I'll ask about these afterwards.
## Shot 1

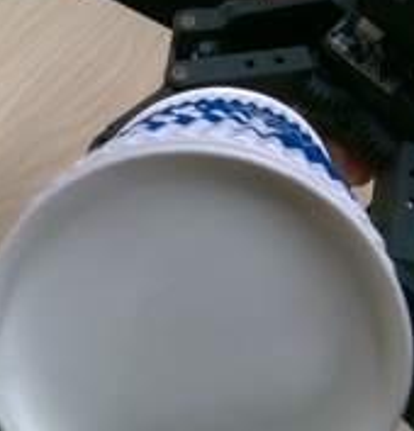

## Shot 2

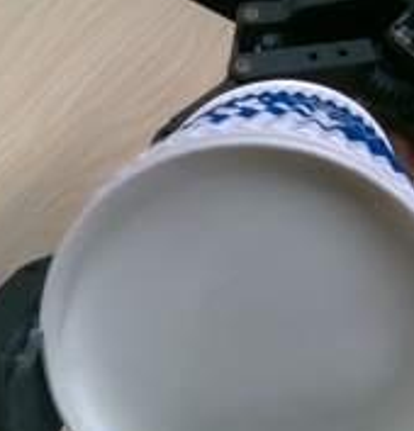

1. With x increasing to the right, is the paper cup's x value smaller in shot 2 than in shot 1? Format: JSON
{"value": "no"}
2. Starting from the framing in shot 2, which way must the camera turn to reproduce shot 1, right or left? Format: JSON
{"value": "right"}
